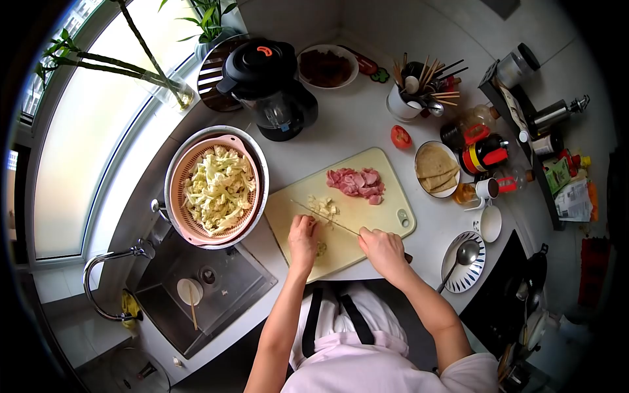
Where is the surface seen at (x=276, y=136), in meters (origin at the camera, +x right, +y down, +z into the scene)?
(-0.108, -0.176, 0.551)

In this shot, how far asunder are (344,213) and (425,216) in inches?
10.45

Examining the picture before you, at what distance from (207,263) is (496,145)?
1169mm

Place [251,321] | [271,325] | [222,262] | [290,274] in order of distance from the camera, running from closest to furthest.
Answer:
[271,325], [290,274], [251,321], [222,262]

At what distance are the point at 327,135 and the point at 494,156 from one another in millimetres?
531

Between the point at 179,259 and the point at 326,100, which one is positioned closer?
the point at 326,100

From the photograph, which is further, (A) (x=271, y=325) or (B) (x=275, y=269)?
(B) (x=275, y=269)

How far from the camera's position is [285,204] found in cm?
56.4

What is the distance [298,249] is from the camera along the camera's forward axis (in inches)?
18.03

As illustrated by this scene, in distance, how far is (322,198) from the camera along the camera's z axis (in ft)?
1.827

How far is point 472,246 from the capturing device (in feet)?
1.661

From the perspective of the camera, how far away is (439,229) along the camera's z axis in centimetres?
56.4

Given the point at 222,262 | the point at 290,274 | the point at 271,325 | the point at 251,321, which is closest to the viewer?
the point at 271,325

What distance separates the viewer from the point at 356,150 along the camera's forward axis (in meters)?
0.568

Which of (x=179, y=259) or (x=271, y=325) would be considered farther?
(x=179, y=259)

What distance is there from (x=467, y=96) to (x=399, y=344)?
2.375 ft

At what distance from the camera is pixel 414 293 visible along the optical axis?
0.339m

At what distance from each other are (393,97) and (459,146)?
0.868 ft

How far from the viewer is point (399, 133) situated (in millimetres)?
529

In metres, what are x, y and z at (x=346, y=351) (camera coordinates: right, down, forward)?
(0.065, 0.307, 0.314)

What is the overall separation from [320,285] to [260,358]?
0.375 m

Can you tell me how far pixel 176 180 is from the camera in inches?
18.69

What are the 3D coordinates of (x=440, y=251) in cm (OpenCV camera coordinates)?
(42.4, 17.9, 56.7)
